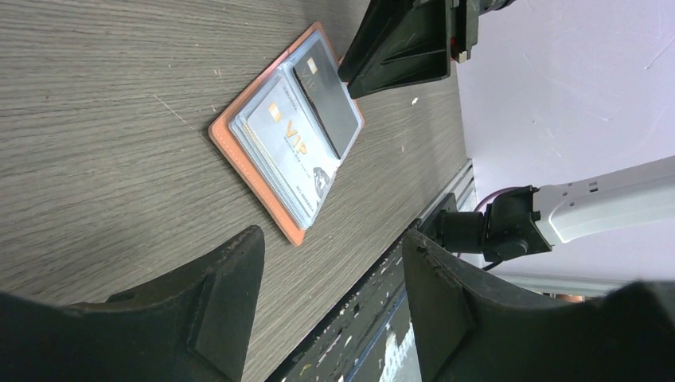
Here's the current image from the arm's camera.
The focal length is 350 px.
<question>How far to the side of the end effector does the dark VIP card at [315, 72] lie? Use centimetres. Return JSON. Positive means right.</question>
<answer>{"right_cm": -1.4}</answer>
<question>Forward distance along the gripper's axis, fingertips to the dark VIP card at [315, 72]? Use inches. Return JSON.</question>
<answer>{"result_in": 6.4}</answer>
